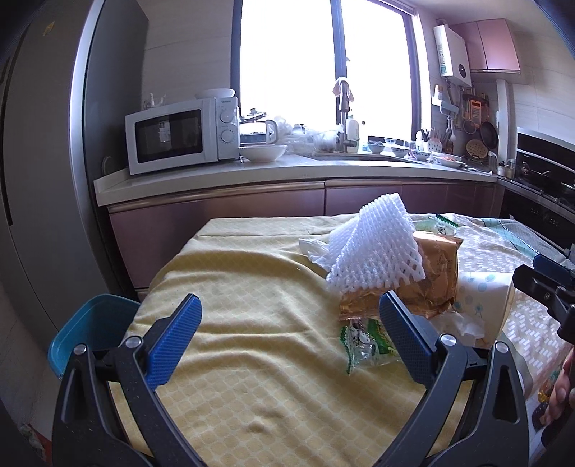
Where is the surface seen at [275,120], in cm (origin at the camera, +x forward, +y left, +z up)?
(104.3, 7.4, 57.7)

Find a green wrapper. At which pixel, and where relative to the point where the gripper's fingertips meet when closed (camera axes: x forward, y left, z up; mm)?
[367, 341], offset (34, -66, -59)

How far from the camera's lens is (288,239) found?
1.280ft

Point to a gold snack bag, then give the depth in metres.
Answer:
(428, 284), 0.186 metres

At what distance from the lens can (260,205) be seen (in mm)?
667

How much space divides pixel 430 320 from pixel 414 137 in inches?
70.97

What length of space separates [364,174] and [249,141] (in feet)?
2.083

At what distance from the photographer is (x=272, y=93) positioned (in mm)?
1133

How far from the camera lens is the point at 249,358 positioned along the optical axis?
172mm

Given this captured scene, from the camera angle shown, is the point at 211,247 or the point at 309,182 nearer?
the point at 211,247

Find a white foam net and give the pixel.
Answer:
(374, 248)

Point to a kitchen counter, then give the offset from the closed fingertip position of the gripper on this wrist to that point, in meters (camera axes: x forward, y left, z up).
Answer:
(288, 172), offset (0.522, 0.005, 0.214)

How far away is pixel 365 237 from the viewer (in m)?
0.230

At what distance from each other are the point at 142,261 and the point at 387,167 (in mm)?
936

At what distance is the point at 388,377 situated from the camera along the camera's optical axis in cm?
14.7

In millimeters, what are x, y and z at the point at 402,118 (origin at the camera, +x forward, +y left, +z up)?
(1421, -893, 901)

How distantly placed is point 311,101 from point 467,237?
120.2 cm

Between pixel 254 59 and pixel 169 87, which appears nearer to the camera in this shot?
pixel 169 87

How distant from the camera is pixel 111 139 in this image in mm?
577

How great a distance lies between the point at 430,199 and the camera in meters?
0.858

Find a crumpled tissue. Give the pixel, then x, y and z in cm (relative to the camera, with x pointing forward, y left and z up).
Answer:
[464, 323], at (14.7, -16.4, -8.6)

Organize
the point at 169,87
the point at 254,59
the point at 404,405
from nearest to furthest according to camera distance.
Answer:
the point at 404,405 < the point at 169,87 < the point at 254,59

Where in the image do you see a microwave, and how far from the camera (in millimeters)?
(180, 137), 688 millimeters
